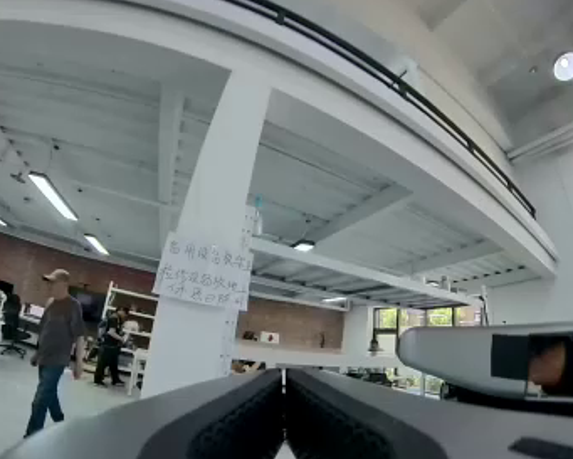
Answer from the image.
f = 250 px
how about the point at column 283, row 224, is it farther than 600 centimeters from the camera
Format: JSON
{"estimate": false}
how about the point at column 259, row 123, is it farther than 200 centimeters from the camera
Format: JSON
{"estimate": false}
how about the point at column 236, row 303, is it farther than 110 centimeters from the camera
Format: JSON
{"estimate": false}
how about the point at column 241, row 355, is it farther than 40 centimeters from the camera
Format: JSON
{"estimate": true}
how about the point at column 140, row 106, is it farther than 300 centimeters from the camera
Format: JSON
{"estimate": false}
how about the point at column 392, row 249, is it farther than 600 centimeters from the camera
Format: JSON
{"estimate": false}
